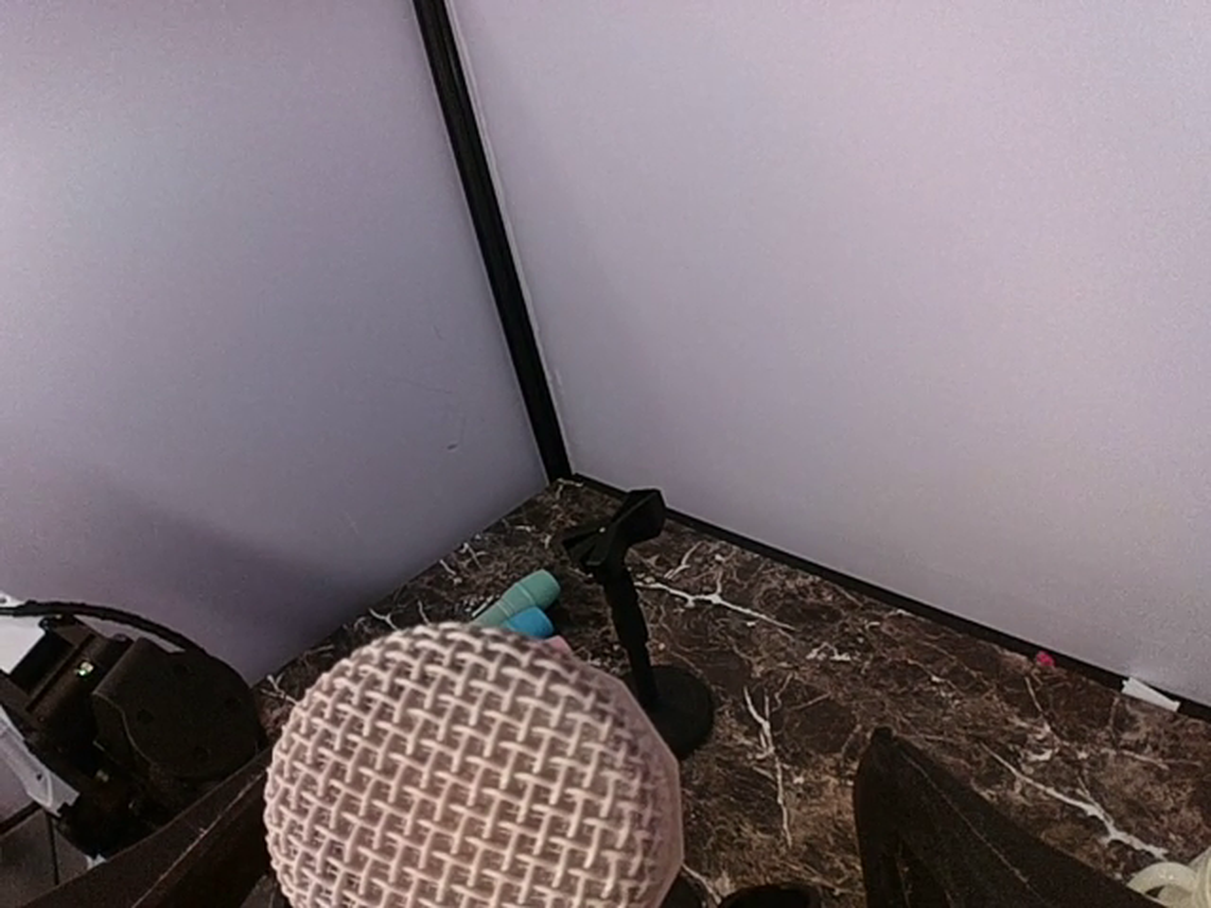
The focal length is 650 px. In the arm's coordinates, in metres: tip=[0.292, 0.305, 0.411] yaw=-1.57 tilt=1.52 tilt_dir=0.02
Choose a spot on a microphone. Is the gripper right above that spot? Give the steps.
Microphone: at (460, 767)
Where the gripper would land: (590, 784)
Offset right in the picture ≈ -0.012 m
Offset up in the picture ≈ -0.011 m (measured in the arm's xy plane; from this camera angle, the point appears above the landing spot)
Picture right, in the arm's axes = (cos(yaw), sin(yaw)) = (cos(-1.57), sin(-1.57)) = (0.001, -1.000)
Picture up, in the arm's axes = (-sin(yaw), cos(yaw)) = (1.000, 0.001)
Move = offset right × picture right + offset up × picture up = -0.012 × (0.001, -1.000) + (-0.011) × (1.000, 0.001) = (-0.011, 0.012) m
Goal = tip + move = (0.292, 0.305) + (-0.011, 0.012) = (0.281, 0.317) m
Length of the move = √((-0.011)² + 0.012²) = 0.016 m
Lined up (within 0.02 m)? 0.016 < 0.02, so yes
